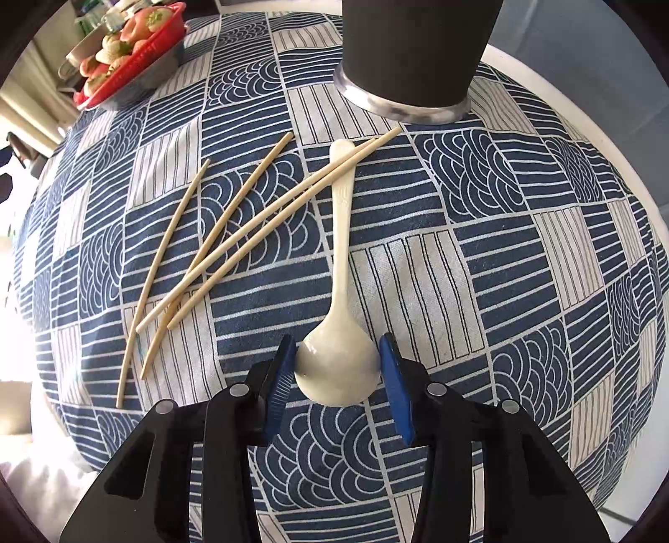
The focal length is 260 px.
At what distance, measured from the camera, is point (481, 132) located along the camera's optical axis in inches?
6.05

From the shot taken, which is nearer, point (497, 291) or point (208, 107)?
point (497, 291)

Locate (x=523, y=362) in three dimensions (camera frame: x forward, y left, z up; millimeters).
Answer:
(120, -117, -52)

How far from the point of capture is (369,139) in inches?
6.04

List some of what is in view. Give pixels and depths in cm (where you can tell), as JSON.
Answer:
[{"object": "dark utensil cup", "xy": [412, 54]}, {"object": "cream spoon", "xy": [340, 301], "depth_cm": 12.6}]

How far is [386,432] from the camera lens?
0.117 metres

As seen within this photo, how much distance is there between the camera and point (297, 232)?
0.140 metres

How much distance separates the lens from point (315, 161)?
151 mm

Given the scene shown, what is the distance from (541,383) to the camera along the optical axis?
0.116 metres

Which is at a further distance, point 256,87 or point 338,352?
point 256,87

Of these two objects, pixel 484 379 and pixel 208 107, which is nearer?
pixel 484 379

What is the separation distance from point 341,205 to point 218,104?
0.499 feet

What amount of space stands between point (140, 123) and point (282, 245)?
0.231 meters

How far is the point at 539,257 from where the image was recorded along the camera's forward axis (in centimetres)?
13.3

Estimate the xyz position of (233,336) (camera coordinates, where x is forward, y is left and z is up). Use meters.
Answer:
(0.130, 0.054, -0.032)

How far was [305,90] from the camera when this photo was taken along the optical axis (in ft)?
0.546

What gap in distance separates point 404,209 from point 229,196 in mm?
108

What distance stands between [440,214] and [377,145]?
0.059 m
